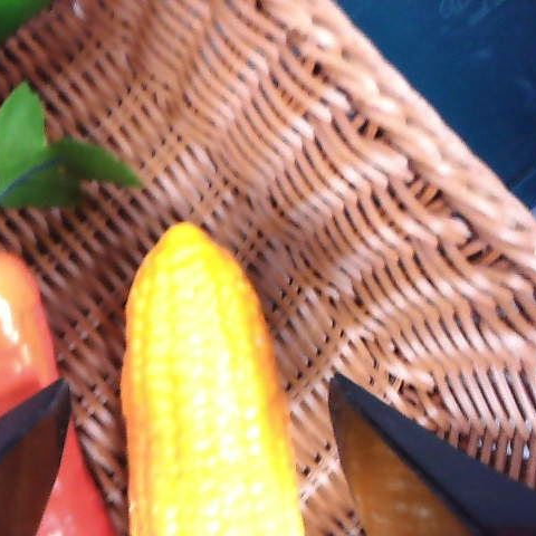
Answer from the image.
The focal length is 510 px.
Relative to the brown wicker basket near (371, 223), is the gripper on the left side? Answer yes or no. Yes
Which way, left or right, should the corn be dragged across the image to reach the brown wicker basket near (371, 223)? Right
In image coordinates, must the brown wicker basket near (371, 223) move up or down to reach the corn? Down
